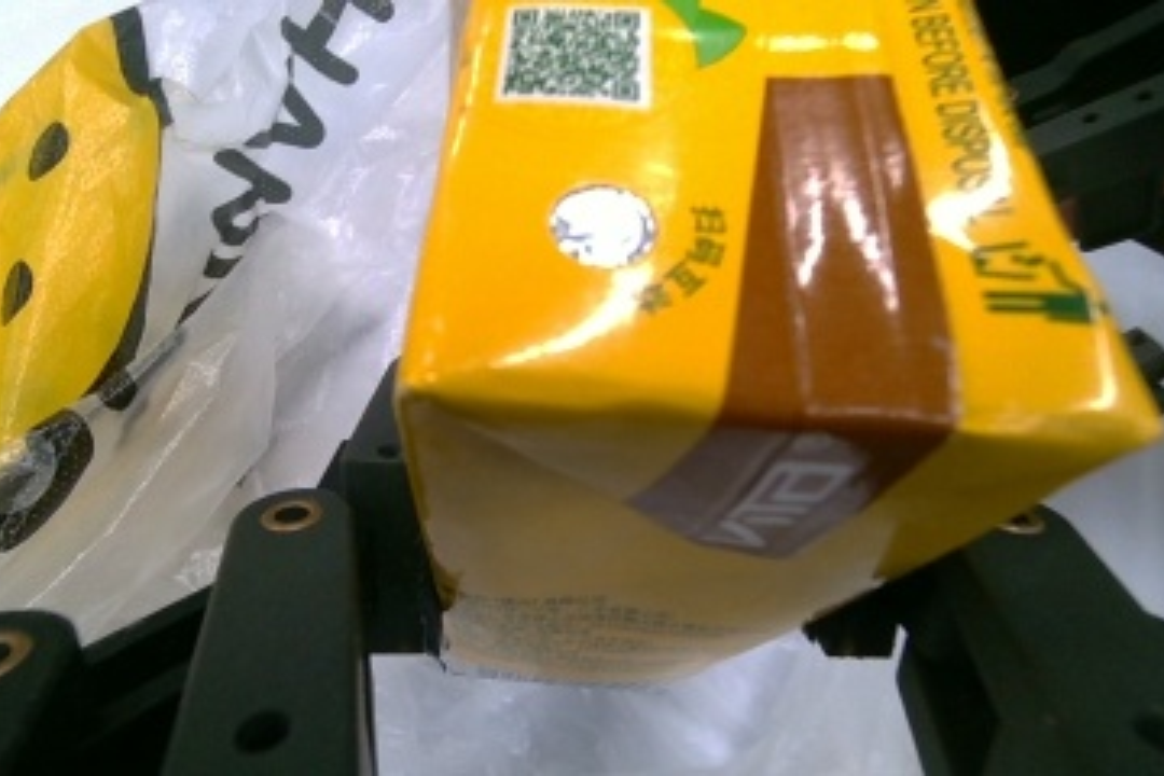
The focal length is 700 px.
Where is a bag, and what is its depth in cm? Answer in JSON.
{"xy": [88, 292], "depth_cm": 13.1}
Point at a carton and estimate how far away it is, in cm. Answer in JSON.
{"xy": [751, 324], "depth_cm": 4.7}
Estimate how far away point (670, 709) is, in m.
0.168
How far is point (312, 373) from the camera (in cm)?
18.0
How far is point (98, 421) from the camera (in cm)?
12.0
